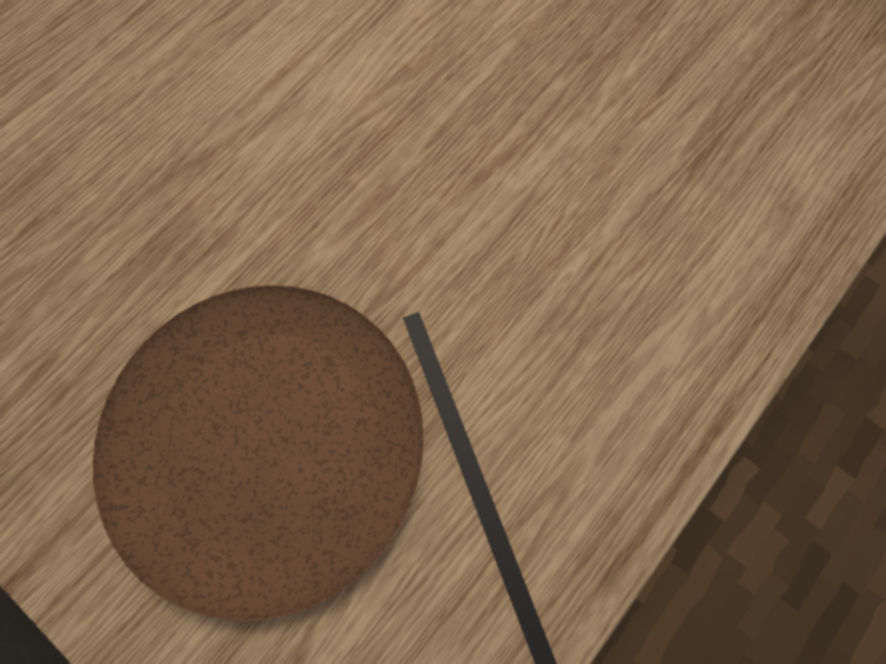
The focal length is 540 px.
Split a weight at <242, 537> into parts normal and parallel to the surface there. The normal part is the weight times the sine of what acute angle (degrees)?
90 degrees
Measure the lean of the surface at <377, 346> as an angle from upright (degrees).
55 degrees
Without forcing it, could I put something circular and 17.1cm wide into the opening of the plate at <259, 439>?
yes
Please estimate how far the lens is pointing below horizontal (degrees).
75 degrees
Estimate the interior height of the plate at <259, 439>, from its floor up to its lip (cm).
2.3cm
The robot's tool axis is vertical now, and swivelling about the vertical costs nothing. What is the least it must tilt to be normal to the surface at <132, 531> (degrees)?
34 degrees
